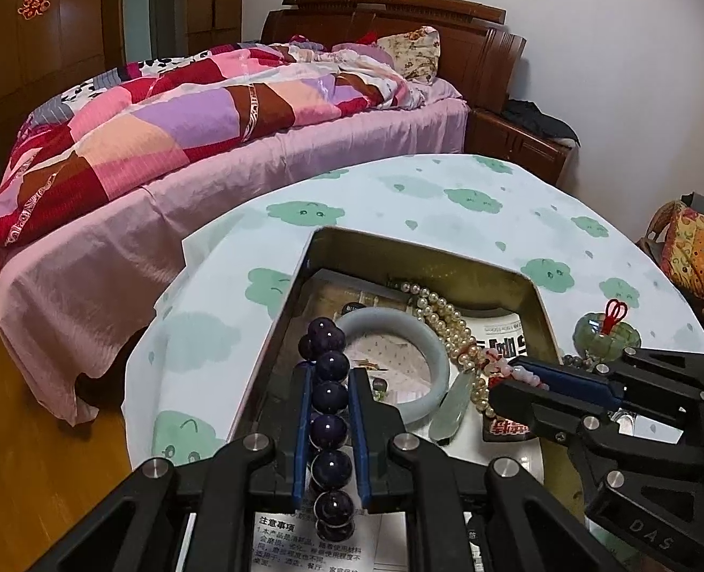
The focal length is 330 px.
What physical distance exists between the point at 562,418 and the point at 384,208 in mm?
246

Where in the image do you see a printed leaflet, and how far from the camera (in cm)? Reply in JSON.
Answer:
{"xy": [307, 550], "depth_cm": 10.3}

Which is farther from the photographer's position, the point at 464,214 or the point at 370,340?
the point at 464,214

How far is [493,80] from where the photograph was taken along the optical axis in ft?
4.414

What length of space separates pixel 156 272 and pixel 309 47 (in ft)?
5.852

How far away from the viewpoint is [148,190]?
22.77 inches

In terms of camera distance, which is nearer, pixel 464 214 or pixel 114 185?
pixel 464 214

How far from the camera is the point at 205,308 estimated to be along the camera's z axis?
0.195 metres

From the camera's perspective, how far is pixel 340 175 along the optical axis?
1.125ft

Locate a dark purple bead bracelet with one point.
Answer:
[330,398]

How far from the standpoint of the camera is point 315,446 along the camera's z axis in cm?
11.0

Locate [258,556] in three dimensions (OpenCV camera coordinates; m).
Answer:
(-0.035, 0.108, 0.095)

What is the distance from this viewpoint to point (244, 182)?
729mm

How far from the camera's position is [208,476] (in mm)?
62

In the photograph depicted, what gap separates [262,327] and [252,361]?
0.024 m

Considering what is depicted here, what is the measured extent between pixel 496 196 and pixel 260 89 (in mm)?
778

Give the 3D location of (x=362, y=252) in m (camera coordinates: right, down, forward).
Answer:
(0.007, -0.021, 0.210)

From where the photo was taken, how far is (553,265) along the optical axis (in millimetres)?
285

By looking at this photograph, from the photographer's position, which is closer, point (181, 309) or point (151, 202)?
point (181, 309)
